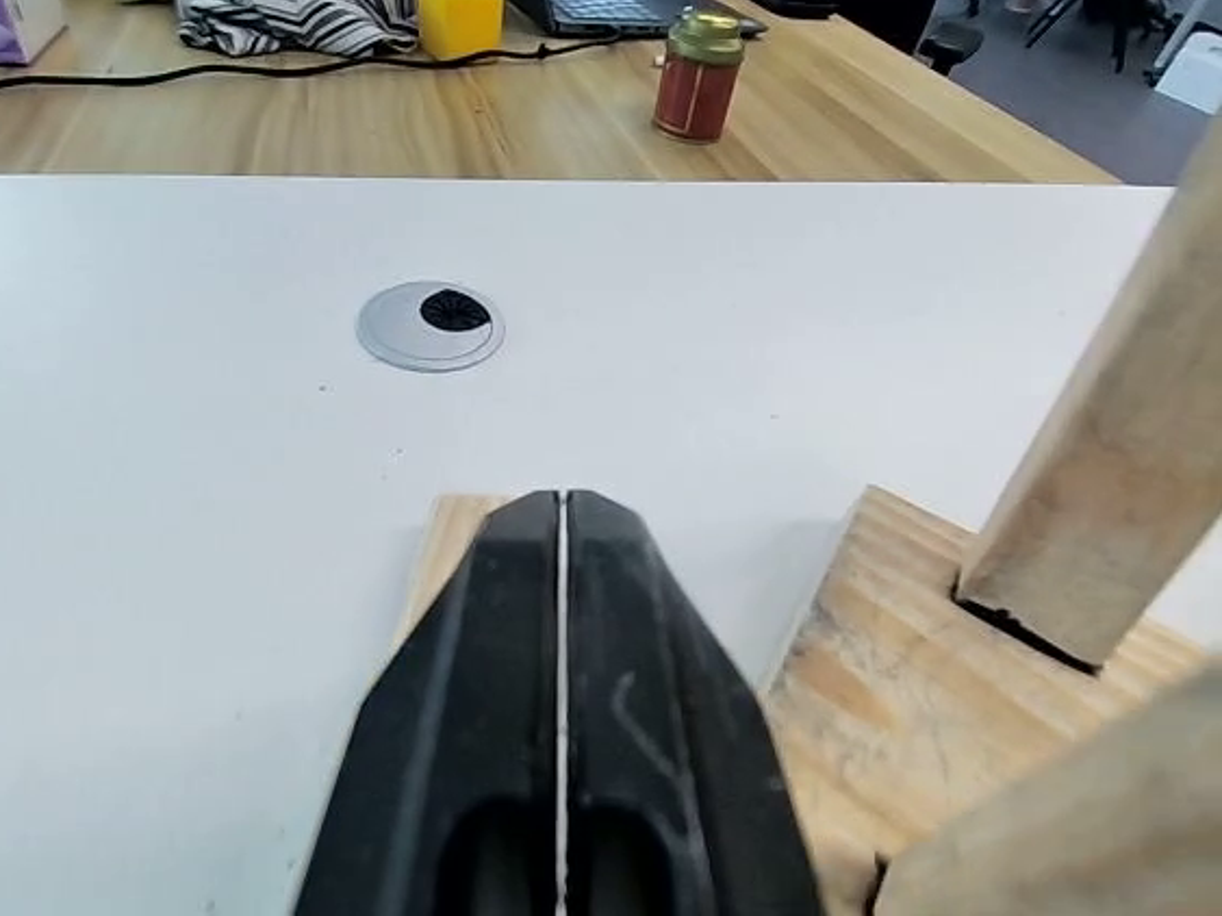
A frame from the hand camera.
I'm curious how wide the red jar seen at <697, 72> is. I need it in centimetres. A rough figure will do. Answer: Somewhere near 5 cm.
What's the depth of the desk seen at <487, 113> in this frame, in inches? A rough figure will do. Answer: About 18 in from the camera.
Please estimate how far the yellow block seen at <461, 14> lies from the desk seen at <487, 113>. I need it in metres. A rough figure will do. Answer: They're about 0.10 m apart.
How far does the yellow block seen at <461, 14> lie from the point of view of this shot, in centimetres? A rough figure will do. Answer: The depth is 49 cm.
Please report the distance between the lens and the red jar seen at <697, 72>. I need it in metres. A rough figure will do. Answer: 0.44 m.
